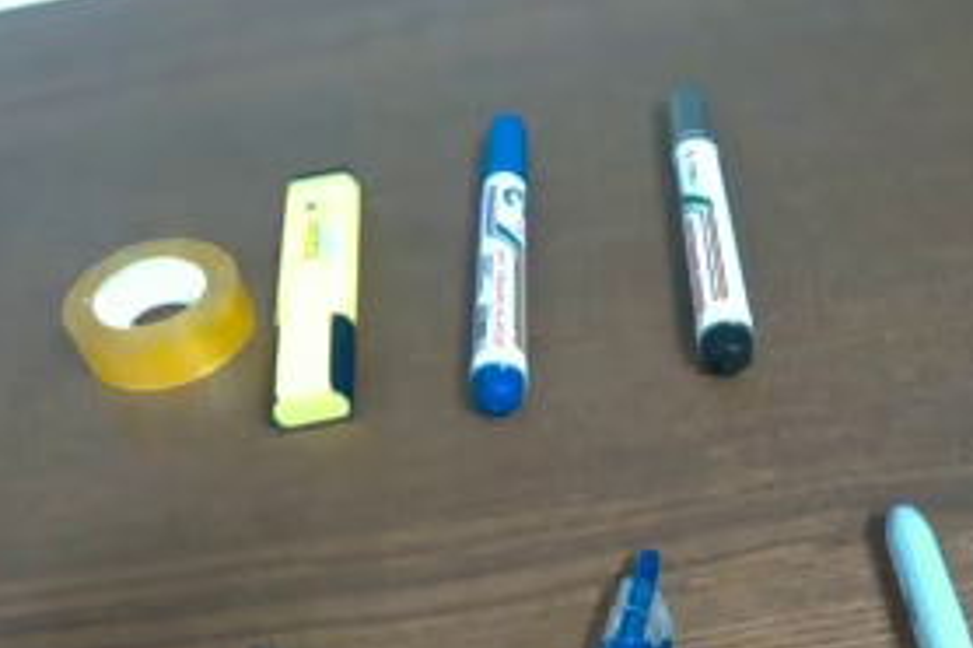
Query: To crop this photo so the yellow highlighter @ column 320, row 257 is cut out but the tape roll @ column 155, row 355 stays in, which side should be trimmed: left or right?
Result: right
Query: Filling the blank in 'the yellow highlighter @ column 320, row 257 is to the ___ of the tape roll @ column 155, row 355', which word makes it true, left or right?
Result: right
